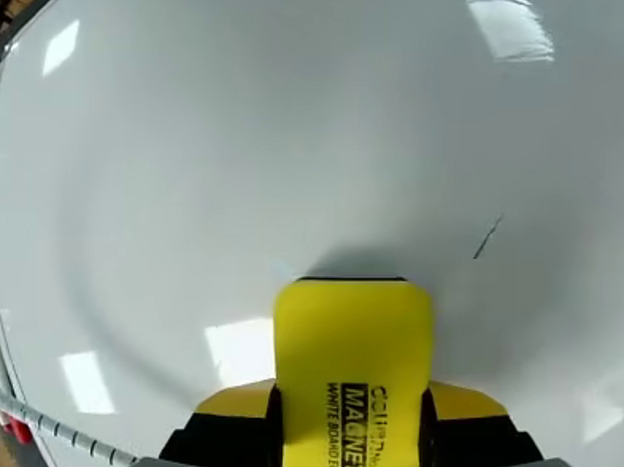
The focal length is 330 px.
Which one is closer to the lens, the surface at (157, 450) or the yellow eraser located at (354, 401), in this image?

The nearer one is the yellow eraser located at (354, 401).

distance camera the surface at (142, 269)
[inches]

The surface at (142, 269) sits about 6 in away.

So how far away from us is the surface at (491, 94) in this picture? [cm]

12 cm from the camera.

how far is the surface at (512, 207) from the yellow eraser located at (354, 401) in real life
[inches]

Roughly 4 in.

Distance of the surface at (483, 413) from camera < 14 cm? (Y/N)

Y

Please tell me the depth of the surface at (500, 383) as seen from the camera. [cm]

The camera is 11 cm from the surface at (500, 383).

